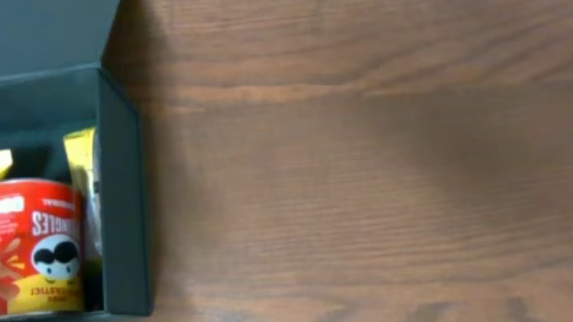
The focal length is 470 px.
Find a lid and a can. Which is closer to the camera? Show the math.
Lid: at (6, 23), depth ≈ 38.4 cm
Can: at (32, 205), depth ≈ 33.3 cm
Depths: 33.3 < 38.4
Closer to the camera: can
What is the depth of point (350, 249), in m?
0.380
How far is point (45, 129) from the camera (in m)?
0.413
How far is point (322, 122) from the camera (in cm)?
40.3
